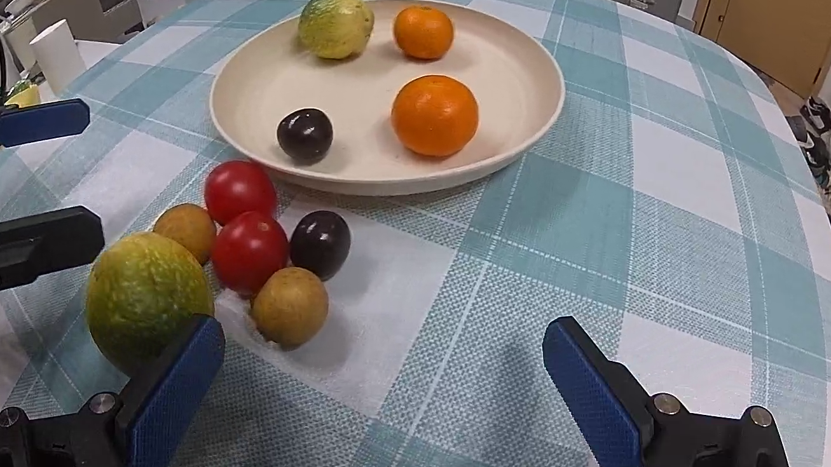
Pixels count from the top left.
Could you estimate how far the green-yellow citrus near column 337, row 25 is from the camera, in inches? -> Roughly 8.8 in from the viewpoint.
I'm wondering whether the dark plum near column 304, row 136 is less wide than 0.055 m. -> yes
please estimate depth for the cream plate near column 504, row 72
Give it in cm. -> I'd estimate 23.0 cm.
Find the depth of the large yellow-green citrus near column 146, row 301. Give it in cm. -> I'd say 9.8 cm.
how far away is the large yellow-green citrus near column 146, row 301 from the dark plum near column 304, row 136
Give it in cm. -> Looks like 10.5 cm.
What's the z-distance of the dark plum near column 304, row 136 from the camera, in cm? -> Its depth is about 17.5 cm.
